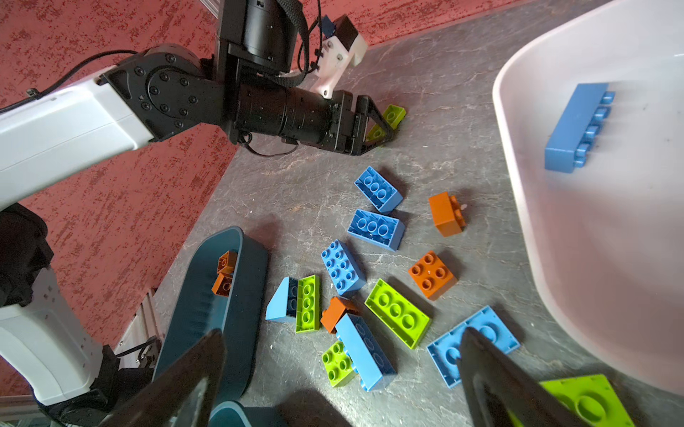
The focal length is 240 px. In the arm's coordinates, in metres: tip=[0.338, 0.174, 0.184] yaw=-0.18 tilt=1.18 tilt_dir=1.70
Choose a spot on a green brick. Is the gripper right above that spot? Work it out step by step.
Green brick: at (404, 319)
Spot straight below the gripper: (447, 365)
Gap right in the picture ~ -0.030 m
Gap up in the picture ~ 0.037 m
Picture right, in the arm's axes = (cos(yaw), sin(yaw)) = (cos(-0.18), sin(-0.18)) = (0.984, -0.179)
Picture up, in the arm's axes = (-sin(yaw), cos(yaw)) = (0.179, 0.984)
Move = gap right * picture right + gap up * picture up = -0.030 * (0.984, -0.179) + 0.037 * (0.179, 0.984) = (-0.023, 0.042) m
New position = tip + move = (0.338, 0.174) + (-0.023, 0.042) = (0.315, 0.216) m
Distance to move = sqrt((-0.023)**2 + 0.042**2) = 0.048 m
Lined up (within 0.02 m)? 0.048 >= 0.02, so no
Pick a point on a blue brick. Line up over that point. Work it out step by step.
Blue brick: at (587, 110)
Spot straight below the gripper: (447, 365)
Gap right in the picture ~ 0.161 m
Gap up in the picture ~ 0.157 m
Picture right, in the arm's axes = (cos(yaw), sin(yaw)) = (cos(-0.18), sin(-0.18)) = (0.984, -0.179)
Picture up, in the arm's axes = (-sin(yaw), cos(yaw)) = (0.179, 0.984)
Move = gap right * picture right + gap up * picture up = 0.161 * (0.984, -0.179) + 0.157 * (0.179, 0.984) = (0.187, 0.126) m
New position = tip + move = (0.338, 0.174) + (0.187, 0.126) = (0.525, 0.300) m
Distance to move = sqrt(0.187**2 + 0.126**2) = 0.225 m
Already lined up (within 0.02 m)? 0.225 >= 0.02, so no
